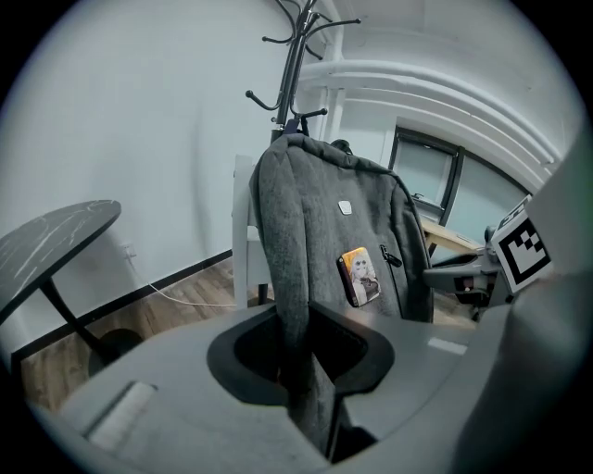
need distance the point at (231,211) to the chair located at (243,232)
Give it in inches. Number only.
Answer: 43.2
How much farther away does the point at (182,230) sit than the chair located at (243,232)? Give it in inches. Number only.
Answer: 24.9
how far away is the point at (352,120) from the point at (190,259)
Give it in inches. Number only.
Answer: 89.0
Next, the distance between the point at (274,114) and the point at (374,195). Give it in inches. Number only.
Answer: 58.1
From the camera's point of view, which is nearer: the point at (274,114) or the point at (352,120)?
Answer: point at (274,114)
